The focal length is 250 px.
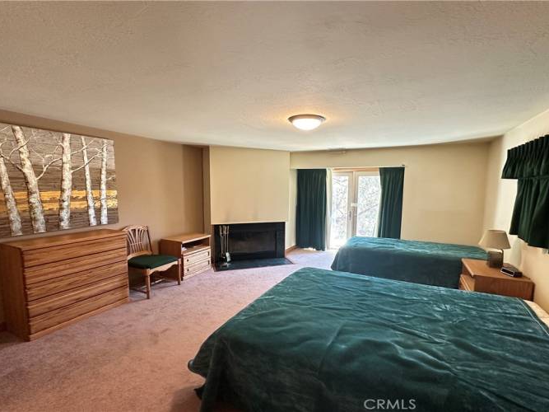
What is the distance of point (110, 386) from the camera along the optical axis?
6.34 ft

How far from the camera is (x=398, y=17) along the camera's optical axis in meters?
1.02

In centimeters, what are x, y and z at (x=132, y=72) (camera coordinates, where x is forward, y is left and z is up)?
(164, 91, 85)

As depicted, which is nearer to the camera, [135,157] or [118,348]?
[118,348]

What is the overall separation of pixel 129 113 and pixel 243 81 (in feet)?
4.90

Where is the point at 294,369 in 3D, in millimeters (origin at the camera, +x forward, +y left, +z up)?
(1373, -115, -908)

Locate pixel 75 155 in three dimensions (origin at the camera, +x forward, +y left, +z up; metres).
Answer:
(3.14, 2.41, 0.62)

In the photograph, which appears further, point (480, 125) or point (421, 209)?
point (421, 209)

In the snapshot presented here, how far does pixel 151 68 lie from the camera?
1.58 m

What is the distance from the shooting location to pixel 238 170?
490cm

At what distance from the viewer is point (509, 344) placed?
1400mm

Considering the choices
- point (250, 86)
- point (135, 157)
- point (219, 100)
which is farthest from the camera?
point (135, 157)

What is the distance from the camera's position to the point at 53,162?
2956 mm

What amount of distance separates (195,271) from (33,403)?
2.55m

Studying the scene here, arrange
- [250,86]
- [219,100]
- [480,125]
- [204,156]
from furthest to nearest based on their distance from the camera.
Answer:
1. [204,156]
2. [480,125]
3. [219,100]
4. [250,86]

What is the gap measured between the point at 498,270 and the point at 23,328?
4847 mm

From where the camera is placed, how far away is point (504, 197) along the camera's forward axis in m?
3.00

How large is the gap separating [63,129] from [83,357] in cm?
252

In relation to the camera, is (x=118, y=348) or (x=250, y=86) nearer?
(x=250, y=86)

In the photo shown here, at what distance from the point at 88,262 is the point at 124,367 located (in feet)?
4.43

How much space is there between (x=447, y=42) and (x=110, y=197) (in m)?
3.94

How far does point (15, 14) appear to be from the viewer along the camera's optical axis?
112cm

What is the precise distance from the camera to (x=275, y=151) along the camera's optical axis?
5.12 meters
